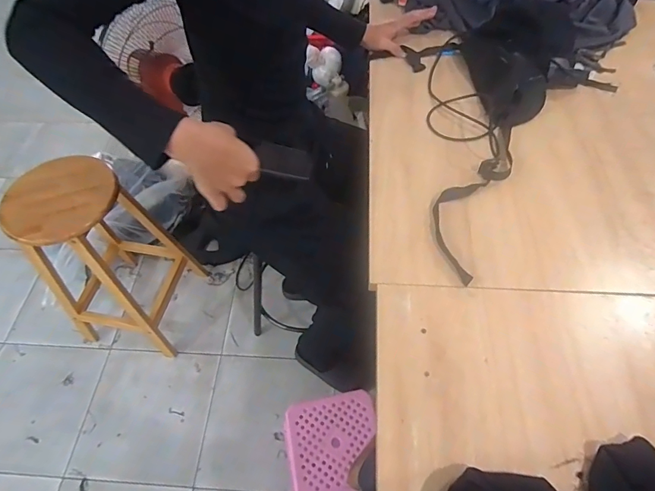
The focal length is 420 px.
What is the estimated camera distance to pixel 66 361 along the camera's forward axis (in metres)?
1.40

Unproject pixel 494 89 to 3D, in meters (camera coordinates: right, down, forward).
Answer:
(0.361, -0.337, 0.905)

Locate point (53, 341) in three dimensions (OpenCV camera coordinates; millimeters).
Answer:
(-959, 336, 1452)

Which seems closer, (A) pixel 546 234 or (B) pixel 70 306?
(A) pixel 546 234

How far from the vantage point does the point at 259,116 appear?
0.75m

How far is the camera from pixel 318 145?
933 millimetres

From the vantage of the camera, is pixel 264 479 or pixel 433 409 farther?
pixel 264 479

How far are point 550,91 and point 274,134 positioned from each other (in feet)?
2.10

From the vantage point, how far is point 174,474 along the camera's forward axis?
3.945 feet

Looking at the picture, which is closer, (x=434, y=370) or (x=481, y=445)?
(x=481, y=445)

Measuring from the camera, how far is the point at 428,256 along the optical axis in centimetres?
71.5

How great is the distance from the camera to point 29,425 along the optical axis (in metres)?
1.27

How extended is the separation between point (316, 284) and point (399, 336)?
30.68 inches

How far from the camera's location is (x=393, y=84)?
3.182ft

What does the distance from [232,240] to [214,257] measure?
0.326 ft

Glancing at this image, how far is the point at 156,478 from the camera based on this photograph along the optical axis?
1.19 m

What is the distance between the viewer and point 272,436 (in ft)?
4.19

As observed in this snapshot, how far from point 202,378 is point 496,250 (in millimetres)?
1028

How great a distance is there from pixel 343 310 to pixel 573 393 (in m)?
0.84

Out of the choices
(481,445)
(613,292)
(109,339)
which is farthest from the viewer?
(109,339)

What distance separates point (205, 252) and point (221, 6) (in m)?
1.16

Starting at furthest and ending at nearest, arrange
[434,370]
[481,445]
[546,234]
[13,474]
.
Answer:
[13,474] > [546,234] > [434,370] > [481,445]

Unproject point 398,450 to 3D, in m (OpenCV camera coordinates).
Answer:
(0.093, 0.271, 0.553)
